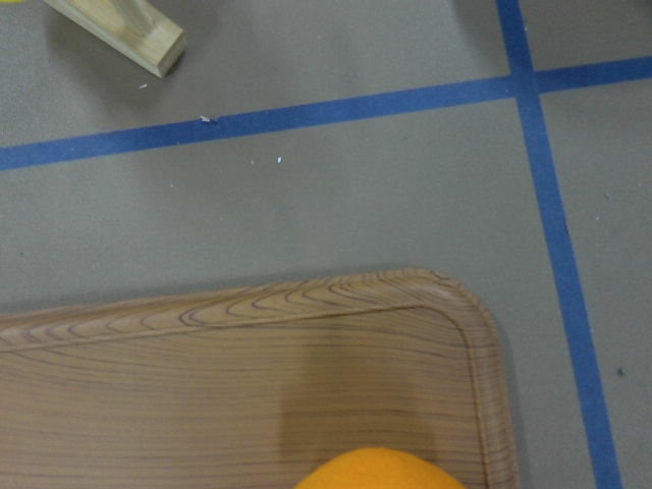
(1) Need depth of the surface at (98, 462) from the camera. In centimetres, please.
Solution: Around 17.0 cm.
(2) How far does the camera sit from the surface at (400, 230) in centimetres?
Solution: Estimated at 19.3 cm.
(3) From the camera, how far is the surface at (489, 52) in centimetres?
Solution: Roughly 20.2 cm.
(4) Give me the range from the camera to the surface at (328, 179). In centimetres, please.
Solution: That's 19.7 cm.
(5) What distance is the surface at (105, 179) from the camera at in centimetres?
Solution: 19.8 cm, roughly.
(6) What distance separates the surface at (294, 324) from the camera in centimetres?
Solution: Looks like 17.6 cm.
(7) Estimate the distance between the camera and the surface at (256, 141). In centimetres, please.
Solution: Approximately 19.9 cm.
